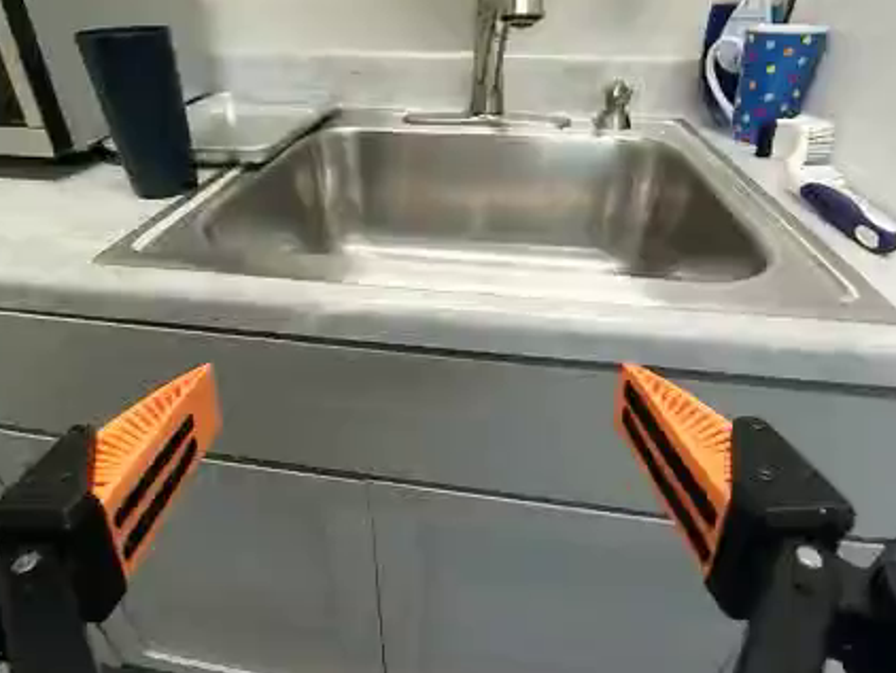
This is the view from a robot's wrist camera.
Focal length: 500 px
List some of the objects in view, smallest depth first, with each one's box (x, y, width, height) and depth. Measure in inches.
- dark blue cup: [76, 25, 121, 175], 19.0 in
- blue polka dot mug: [733, 23, 97, 117], 24.2 in
- metal faucet: [592, 79, 43, 53], 29.3 in

